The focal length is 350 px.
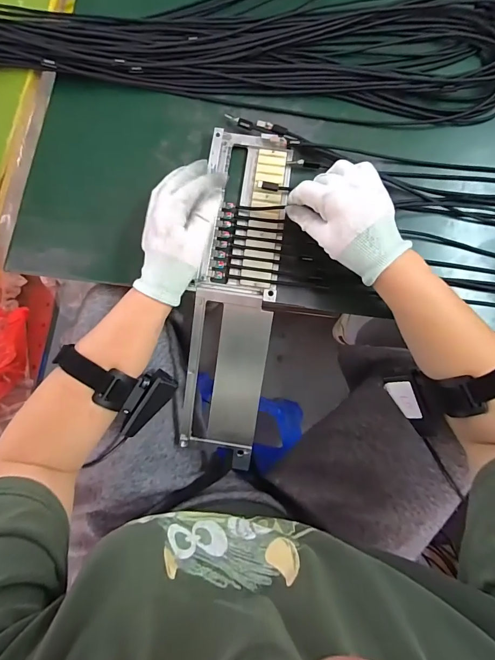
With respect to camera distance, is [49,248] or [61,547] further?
[49,248]

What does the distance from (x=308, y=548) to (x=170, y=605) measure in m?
0.118

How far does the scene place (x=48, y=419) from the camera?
33.5cm

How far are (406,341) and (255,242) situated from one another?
0.621ft

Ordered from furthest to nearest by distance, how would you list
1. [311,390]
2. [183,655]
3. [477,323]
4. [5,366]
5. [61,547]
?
[311,390] > [5,366] > [477,323] > [61,547] > [183,655]

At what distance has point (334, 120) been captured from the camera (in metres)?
0.401

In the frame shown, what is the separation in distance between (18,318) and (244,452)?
0.471 metres

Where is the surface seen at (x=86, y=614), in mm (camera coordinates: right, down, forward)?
(-92, 157, 225)

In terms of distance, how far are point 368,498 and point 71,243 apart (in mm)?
454

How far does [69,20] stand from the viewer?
37.6 centimetres

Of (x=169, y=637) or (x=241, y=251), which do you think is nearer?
(x=169, y=637)

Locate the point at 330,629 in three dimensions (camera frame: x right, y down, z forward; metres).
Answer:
(0.047, 0.169, 0.237)

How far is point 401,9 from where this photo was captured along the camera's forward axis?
0.391m

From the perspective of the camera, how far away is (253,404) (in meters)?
0.432

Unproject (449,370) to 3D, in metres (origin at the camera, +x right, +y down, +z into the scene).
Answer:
(0.186, 0.032, 0.337)

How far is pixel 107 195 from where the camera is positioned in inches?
15.57

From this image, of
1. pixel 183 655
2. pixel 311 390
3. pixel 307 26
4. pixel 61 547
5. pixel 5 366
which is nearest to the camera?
pixel 183 655

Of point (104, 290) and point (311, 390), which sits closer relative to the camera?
point (104, 290)

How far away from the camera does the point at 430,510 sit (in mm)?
422

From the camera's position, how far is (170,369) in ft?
1.424

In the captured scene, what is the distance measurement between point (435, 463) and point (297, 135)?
403 millimetres

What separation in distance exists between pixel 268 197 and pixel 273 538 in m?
0.339

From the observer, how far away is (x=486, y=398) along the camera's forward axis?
0.325 meters
